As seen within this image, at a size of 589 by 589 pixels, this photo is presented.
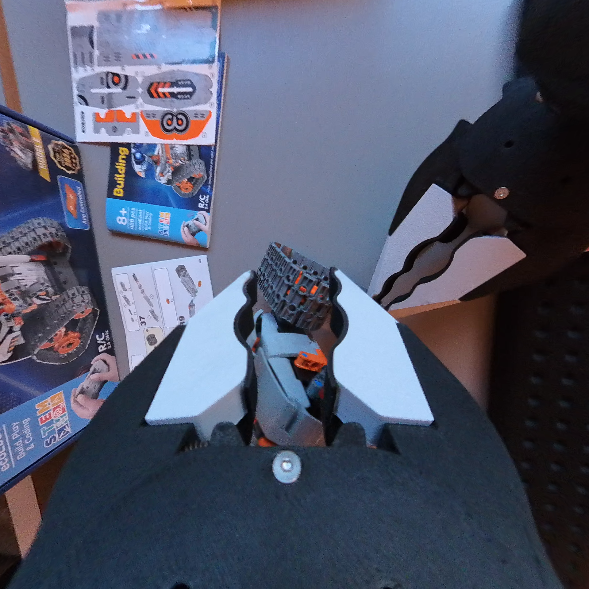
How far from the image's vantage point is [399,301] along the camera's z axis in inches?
7.14

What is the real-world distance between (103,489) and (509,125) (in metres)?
0.203

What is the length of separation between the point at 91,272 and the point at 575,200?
1.321ft

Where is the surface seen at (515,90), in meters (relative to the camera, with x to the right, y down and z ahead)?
(0.106, -0.098, 0.118)

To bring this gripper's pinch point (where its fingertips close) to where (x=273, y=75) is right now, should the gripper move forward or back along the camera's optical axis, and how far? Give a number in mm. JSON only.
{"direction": "forward", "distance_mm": 81}

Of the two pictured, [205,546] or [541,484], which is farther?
[541,484]

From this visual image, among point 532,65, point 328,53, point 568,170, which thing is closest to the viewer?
point 532,65

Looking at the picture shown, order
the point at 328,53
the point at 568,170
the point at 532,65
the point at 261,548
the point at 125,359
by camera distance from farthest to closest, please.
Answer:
the point at 125,359 → the point at 328,53 → the point at 568,170 → the point at 532,65 → the point at 261,548

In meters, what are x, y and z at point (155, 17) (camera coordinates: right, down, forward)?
(-0.136, -0.271, 0.242)

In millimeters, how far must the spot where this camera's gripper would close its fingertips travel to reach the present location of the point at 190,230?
169

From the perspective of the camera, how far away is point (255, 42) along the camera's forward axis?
23.2 cm

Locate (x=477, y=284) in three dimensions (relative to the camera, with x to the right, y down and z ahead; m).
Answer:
(0.110, -0.006, 0.148)

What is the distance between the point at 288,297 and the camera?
18.2cm

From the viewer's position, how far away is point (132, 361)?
0.307 metres

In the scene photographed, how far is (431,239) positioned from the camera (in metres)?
0.157

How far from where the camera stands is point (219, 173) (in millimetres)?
257

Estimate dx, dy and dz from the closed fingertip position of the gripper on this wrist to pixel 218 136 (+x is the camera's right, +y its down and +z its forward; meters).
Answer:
(-0.076, -0.146, 0.098)

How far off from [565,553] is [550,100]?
1.296 ft

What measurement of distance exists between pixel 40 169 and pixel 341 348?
13.06 inches

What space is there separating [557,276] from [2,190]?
1.542 ft

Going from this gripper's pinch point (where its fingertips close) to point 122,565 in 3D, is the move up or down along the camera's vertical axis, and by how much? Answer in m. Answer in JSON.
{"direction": "down", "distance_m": 0.057}

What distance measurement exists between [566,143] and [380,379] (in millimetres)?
140

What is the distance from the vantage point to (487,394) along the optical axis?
0.248 m

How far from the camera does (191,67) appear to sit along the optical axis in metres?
0.242

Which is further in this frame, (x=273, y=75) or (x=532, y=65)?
(x=273, y=75)

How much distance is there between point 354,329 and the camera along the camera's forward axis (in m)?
0.090

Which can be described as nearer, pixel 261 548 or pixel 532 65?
pixel 261 548
